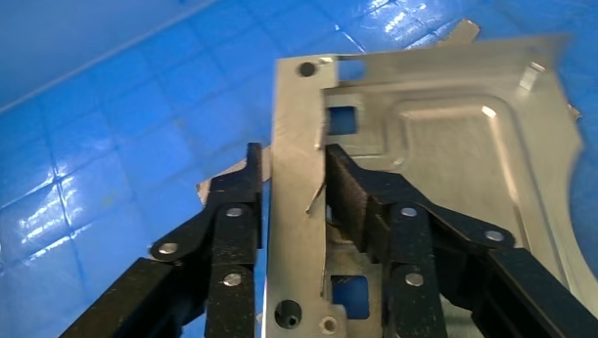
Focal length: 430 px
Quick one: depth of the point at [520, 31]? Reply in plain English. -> The camera is separated from the point at [520, 31] by 9.3 in.
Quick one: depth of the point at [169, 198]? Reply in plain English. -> The camera is separated from the point at [169, 198] by 8.6 in.
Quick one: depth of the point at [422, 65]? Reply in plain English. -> The camera is separated from the point at [422, 65] by 8.0 in.
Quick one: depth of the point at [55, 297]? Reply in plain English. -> The camera is separated from the point at [55, 297] by 8.0 in.
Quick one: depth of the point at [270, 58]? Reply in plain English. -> The camera is separated from the point at [270, 58] by 10.2 in.
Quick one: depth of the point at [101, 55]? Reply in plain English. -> The camera is separated from the point at [101, 55] by 11.0 in.
